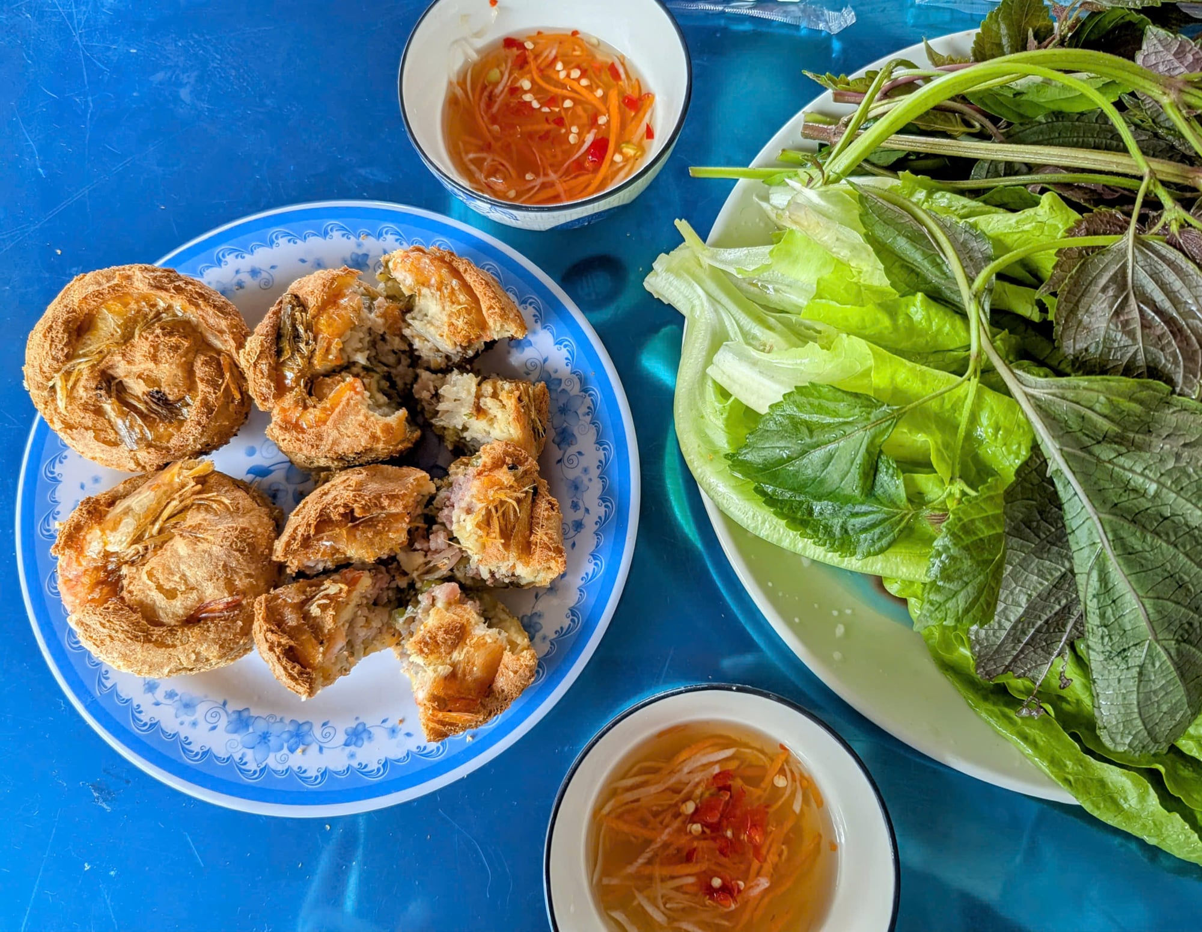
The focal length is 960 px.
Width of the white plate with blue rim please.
226 millimetres
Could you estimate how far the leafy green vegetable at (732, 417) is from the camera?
332 millimetres
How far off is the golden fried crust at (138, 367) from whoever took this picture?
333 millimetres
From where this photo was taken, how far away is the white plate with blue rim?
346 millimetres
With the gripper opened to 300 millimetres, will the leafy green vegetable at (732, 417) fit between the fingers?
Yes
